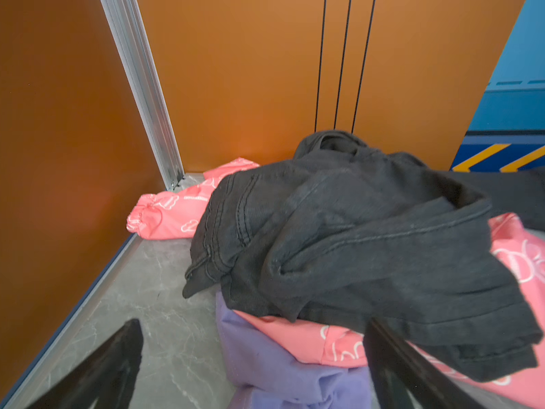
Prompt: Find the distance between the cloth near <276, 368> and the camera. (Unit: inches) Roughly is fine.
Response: 8

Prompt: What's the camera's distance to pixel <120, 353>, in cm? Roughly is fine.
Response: 8

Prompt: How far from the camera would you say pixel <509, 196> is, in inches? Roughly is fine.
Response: 17

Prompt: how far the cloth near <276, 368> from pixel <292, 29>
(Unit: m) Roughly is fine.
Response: 0.46

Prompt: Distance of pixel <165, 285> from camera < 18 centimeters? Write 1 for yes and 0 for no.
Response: 0

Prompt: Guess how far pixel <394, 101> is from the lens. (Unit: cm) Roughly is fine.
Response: 44

